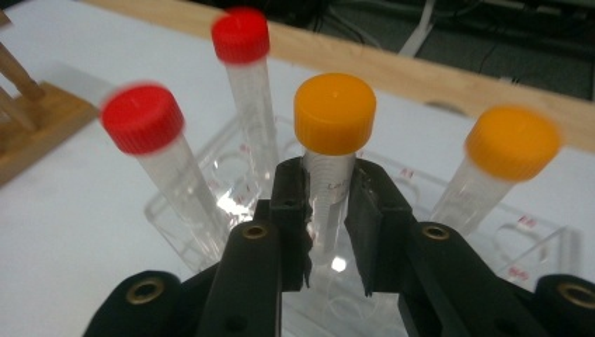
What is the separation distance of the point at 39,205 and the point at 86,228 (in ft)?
0.147

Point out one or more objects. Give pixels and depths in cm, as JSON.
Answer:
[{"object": "gripped orange-capped tube", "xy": [334, 141], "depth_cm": 6.3}]

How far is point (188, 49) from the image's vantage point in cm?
33.3

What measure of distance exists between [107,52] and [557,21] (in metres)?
1.987

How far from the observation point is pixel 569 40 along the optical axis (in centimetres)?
141.5

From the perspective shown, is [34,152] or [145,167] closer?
[145,167]

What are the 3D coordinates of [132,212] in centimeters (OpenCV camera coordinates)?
(-11.3, 3.1, 20.9)

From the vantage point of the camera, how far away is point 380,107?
0.268 meters

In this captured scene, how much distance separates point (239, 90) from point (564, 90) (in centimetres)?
154.8

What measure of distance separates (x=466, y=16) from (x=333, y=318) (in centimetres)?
186.0

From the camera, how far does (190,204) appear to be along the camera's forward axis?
11.7 cm

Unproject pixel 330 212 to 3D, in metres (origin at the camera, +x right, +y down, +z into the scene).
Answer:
(0.010, 0.014, 0.094)

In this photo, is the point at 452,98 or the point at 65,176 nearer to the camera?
the point at 65,176

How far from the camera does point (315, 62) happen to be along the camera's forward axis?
1.134 ft

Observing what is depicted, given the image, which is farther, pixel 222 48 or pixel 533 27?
pixel 533 27

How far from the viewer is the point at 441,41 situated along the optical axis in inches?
57.03

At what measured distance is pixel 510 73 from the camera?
1.279 metres

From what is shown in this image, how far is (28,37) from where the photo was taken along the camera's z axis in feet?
1.181
